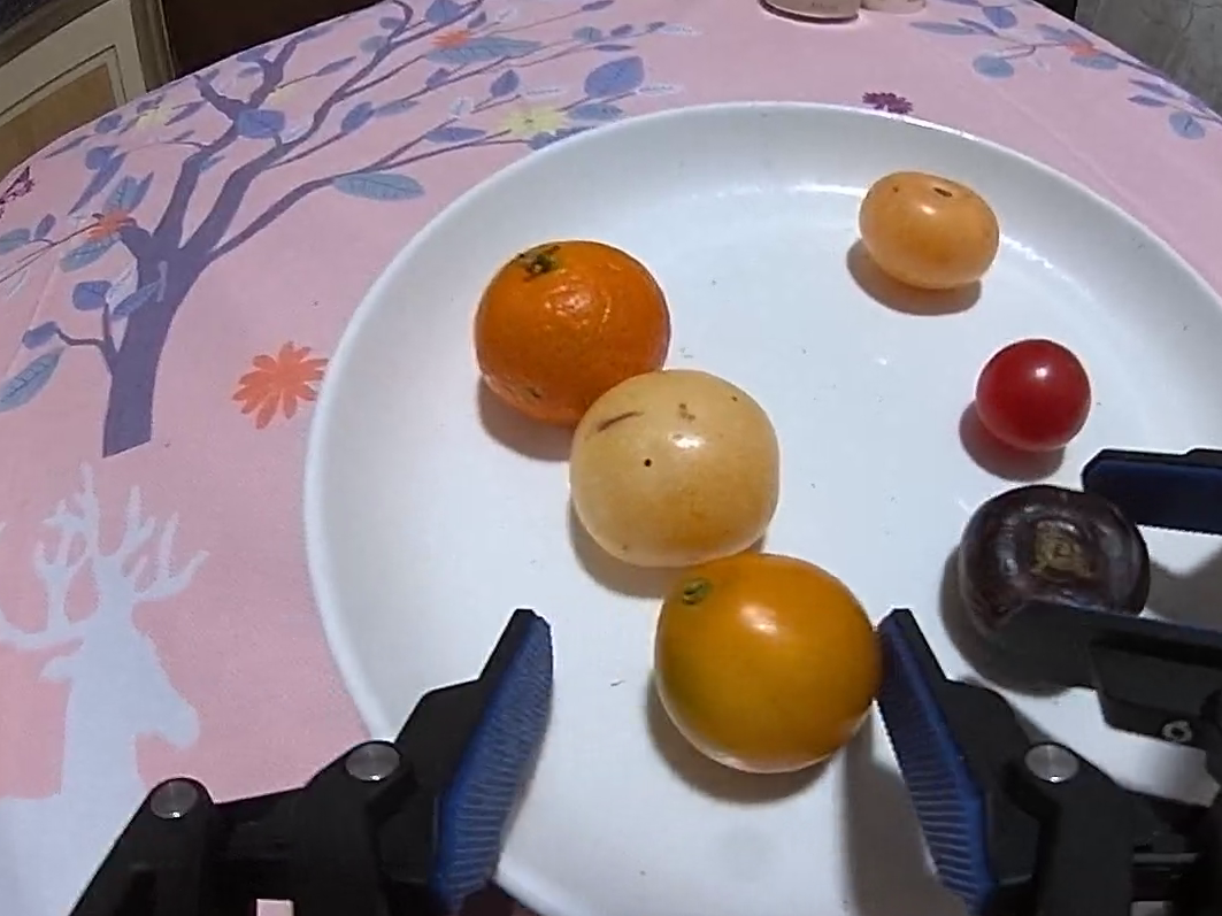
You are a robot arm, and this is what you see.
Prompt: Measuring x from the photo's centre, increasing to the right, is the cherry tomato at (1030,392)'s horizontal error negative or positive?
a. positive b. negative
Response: a

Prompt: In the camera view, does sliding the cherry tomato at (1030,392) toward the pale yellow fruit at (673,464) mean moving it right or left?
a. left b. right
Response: a

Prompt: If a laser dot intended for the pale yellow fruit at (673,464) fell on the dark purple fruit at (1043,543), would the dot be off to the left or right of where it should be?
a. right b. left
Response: a

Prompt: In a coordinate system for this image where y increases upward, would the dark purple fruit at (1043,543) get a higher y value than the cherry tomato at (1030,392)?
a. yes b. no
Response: b

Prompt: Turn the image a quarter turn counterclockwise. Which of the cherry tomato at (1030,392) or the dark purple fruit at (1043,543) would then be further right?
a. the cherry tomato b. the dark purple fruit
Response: b

